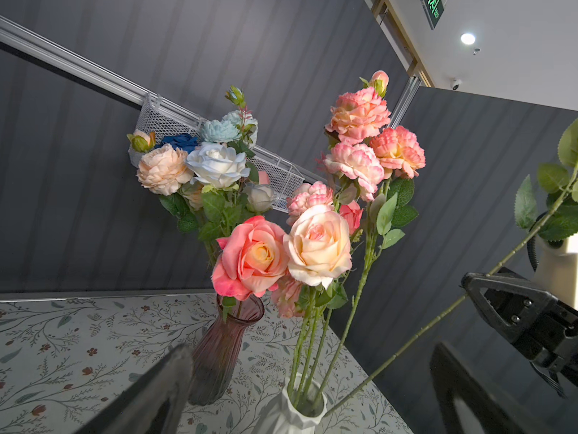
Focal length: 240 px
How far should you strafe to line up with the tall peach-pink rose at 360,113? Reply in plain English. Maybe 61 mm right.
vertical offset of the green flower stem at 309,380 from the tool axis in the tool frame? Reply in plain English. Move the gripper 280 mm down.
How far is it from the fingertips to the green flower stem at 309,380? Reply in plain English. Roughly 324 mm.
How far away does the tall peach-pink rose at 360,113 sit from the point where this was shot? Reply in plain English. Its depth is about 284 mm.
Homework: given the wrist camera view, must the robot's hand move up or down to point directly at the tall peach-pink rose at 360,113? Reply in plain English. Up from the camera's view.
